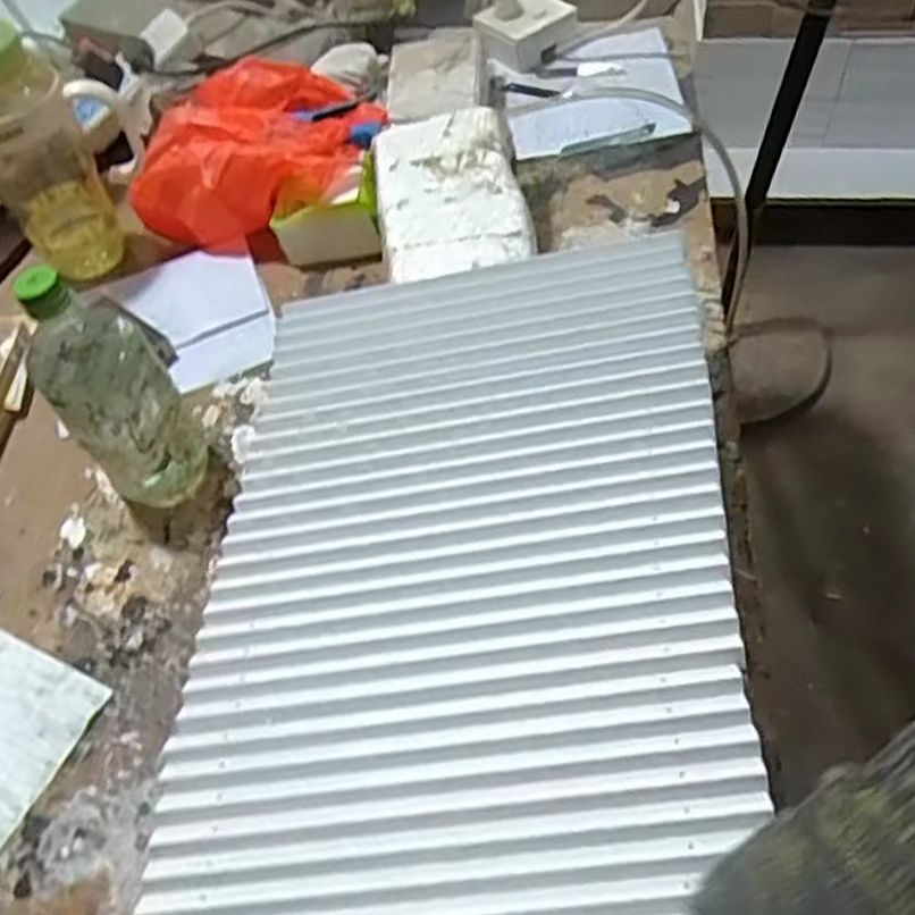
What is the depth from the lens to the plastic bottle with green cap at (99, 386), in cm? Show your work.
Opposite edges: (23, 270), (194, 495)
Physical size across the view ~ 20.9 cm
Size in pixels = sqrt((194 - 23)**2 + (495 - 270)**2) = 283 px
Focal length ~ 870 px
Distance from the camera = focal length * physical size / size in pixels = 870 * 20.9 / 283 = 64.3 cm
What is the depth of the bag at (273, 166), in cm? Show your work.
Opposite edges: (147, 228), (338, 82)
Physical size across the view ~ 24.4 cm
Size in pixels = sqrt((338 - 147)**2 + (228 - 82)**2) = 240 px
Distance from the camera = focal length * physical size / size in pixels = 870 * 24.4 / 240 = 88.5 cm
